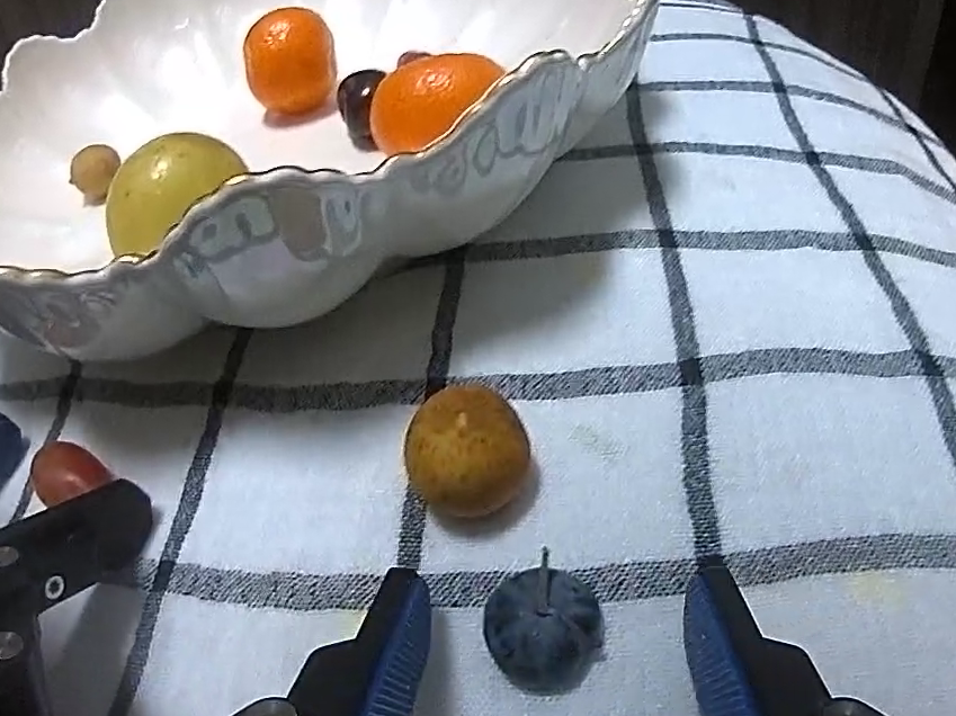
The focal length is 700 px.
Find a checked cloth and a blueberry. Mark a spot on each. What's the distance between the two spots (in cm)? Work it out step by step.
Checked cloth: pixel (750, 327), depth ~ 17.3 cm
Blueberry: pixel (544, 620), depth ~ 11.6 cm
Gap in the image plane ~ 7.7 cm
Depth gap = 17.3 - 11.6 = 5.7 cm
Total distance = sqrt(gap in the image plane**2 + depth gap**2) = sqrt(7.7**2 + 5.7**2) = 9.6 cm
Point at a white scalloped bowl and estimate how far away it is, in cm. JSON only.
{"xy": [6, 250], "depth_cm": 18.7}
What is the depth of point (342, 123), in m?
0.246
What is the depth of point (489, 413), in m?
0.134
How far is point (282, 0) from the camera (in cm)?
28.5
